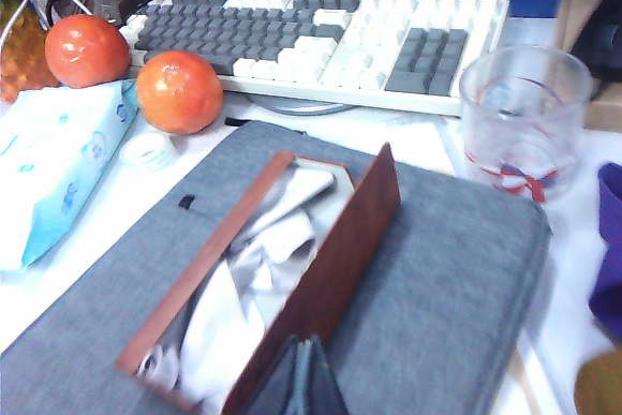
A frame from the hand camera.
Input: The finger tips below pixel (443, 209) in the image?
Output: yes
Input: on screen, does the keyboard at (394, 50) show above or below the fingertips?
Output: above
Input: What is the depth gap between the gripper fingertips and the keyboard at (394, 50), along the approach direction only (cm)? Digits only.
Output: 37.2
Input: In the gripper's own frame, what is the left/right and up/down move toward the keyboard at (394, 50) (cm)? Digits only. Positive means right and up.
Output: (4.2, -7.0)
